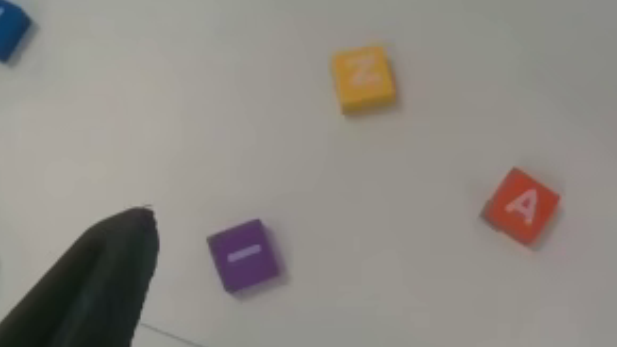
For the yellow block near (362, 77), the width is 0.03 meters.
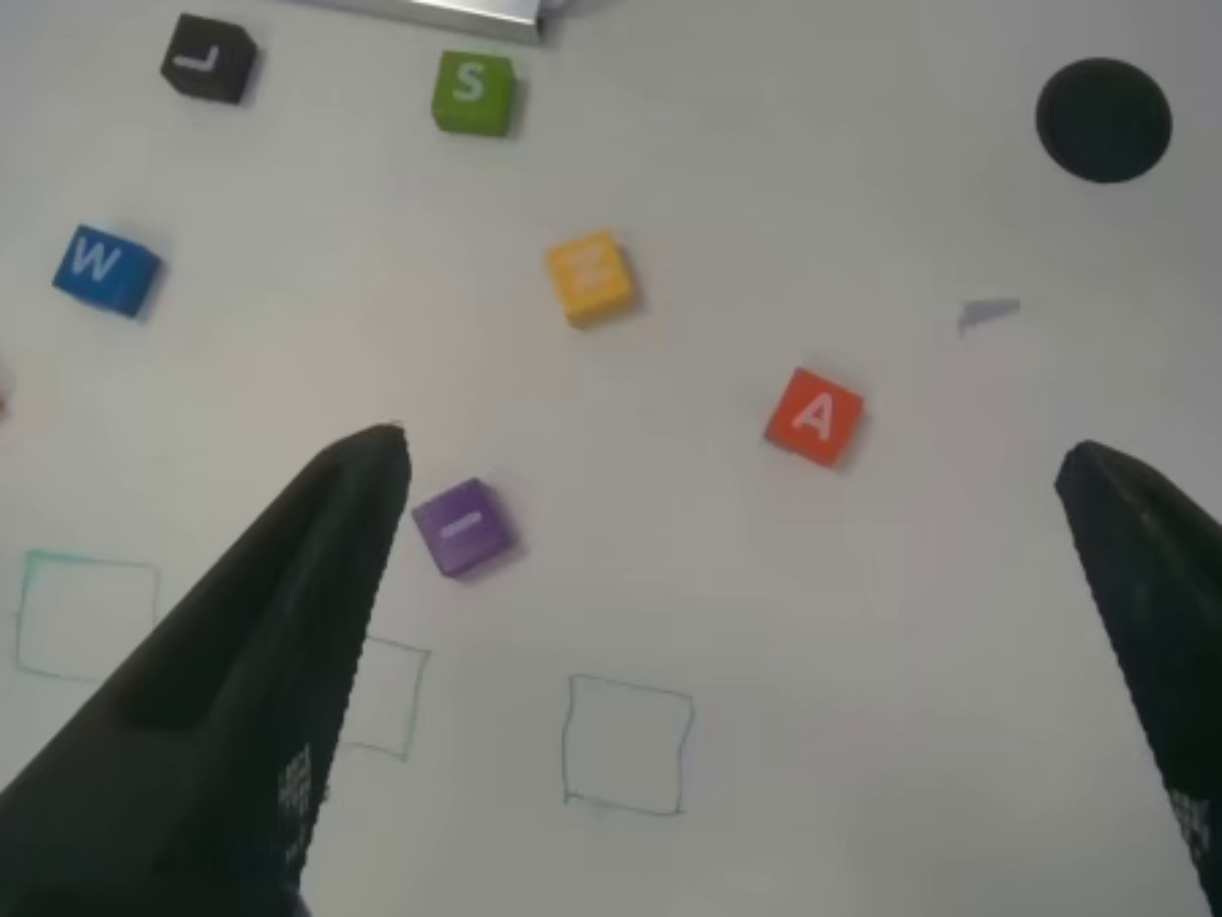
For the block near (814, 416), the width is 0.03 meters.
